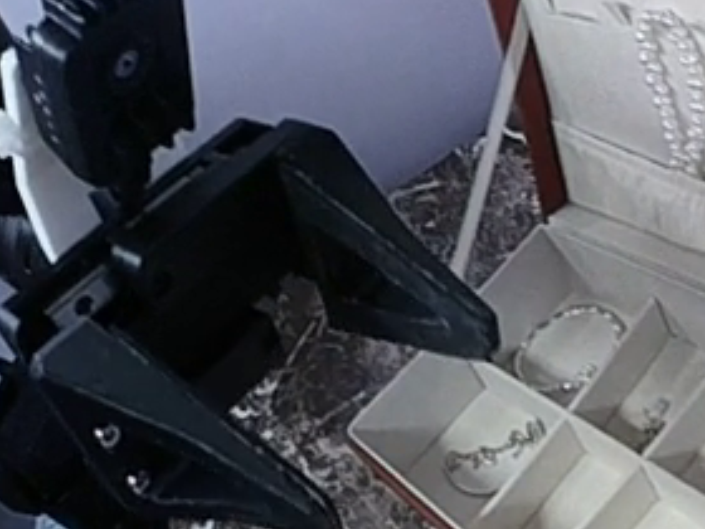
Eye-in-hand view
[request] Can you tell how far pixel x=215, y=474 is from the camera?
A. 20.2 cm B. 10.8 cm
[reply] A. 20.2 cm
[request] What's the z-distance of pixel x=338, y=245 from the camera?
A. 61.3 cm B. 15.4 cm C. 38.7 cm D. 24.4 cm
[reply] D. 24.4 cm
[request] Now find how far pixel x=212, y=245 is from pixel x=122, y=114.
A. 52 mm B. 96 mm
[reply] A. 52 mm
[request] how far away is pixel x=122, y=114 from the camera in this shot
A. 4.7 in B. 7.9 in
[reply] B. 7.9 in
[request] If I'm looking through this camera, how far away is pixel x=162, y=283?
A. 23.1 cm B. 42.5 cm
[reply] A. 23.1 cm
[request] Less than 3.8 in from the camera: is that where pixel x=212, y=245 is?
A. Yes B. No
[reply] B. No
